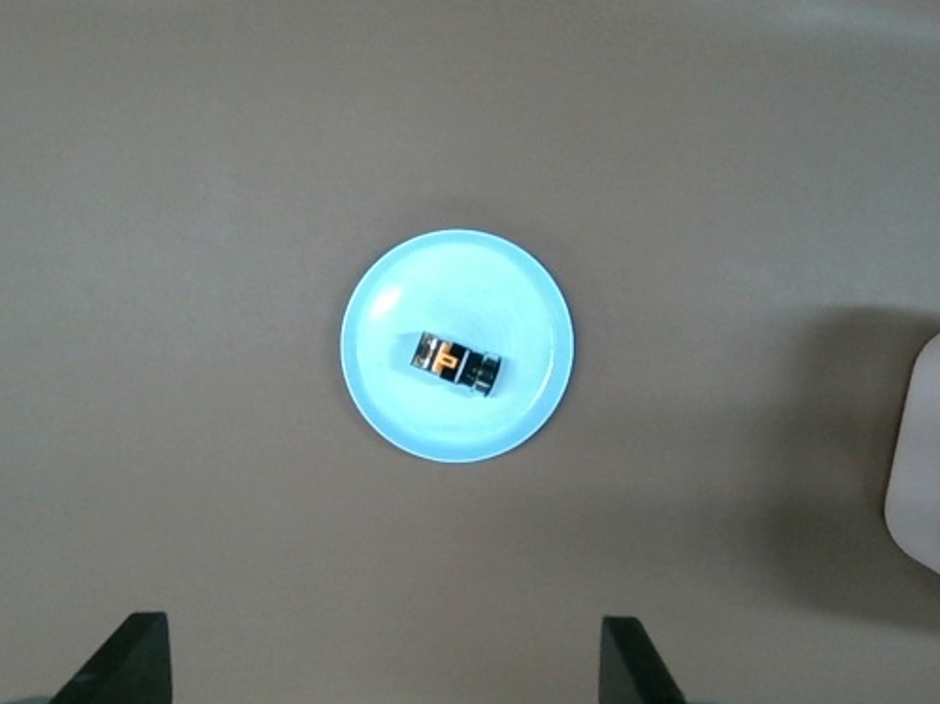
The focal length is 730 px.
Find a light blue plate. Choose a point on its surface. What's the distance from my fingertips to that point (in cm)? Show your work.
Where the fingertips would meet: at (384, 656), depth ≈ 16.4 cm
Light blue plate: at (469, 287), depth ≈ 59.4 cm
Ahead = object depth − fingertip depth = 59.4 − 16.4 = 43.0 cm
Right of the fingertips ≈ 4.1 cm
Down from the fingertips ≈ -13.7 cm
Total distance = √(ahead² + right² + down²) = √(43.0² + 4.1² + (-13.7)²) = 45.3 cm
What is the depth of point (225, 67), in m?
0.595
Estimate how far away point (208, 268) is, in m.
0.605
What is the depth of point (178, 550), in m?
0.620
